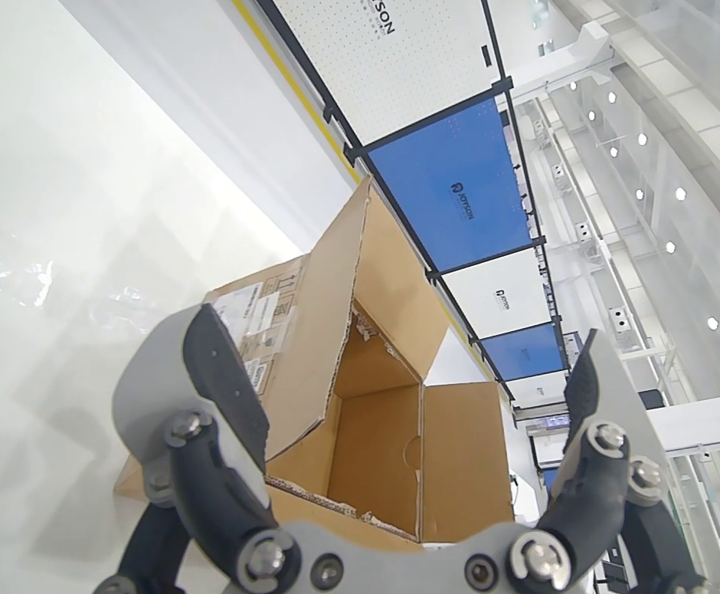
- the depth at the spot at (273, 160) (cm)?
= 183.5
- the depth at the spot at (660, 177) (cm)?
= 523.3
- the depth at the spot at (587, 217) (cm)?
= 606.1
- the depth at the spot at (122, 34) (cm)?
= 125.9
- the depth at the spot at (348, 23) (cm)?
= 203.7
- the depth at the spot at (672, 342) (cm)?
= 535.6
